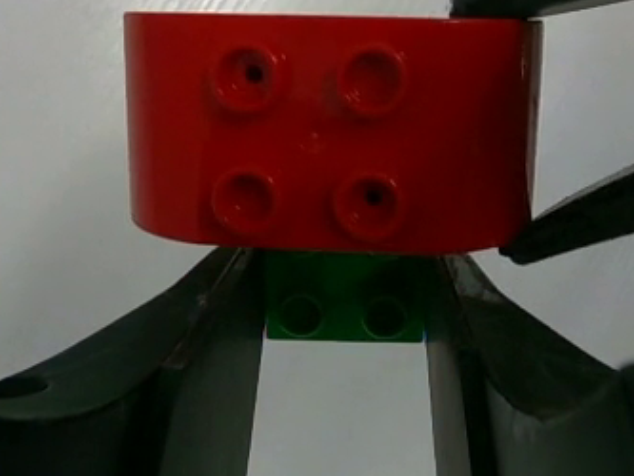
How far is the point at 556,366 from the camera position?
0.080m

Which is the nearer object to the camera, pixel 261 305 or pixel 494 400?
pixel 494 400

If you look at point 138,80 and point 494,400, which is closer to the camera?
point 494,400

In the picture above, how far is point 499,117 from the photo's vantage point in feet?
0.320

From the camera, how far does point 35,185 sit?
304mm

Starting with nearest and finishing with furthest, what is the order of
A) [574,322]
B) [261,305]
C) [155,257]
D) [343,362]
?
1. [261,305]
2. [155,257]
3. [343,362]
4. [574,322]

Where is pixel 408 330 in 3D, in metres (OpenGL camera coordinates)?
(0.017, -0.017, -0.137)

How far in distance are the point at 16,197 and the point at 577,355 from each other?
266 mm

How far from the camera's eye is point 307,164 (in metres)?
0.096

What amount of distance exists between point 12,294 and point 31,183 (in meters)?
0.045

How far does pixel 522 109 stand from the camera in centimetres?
10.0

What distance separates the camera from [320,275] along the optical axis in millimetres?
137

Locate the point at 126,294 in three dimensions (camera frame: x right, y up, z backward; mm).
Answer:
(-79, -23, -319)

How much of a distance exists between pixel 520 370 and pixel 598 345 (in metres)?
0.330

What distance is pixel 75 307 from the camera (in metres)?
0.315

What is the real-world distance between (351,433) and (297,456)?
0.086 ft

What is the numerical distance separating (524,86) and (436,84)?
1.4cm

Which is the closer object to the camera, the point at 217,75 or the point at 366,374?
the point at 217,75

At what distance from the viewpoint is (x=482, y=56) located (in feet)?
0.308

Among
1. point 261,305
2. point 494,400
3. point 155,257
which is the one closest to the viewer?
point 494,400

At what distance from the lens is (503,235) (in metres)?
0.102

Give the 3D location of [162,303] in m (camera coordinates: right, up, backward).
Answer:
(-0.021, -0.009, -0.107)
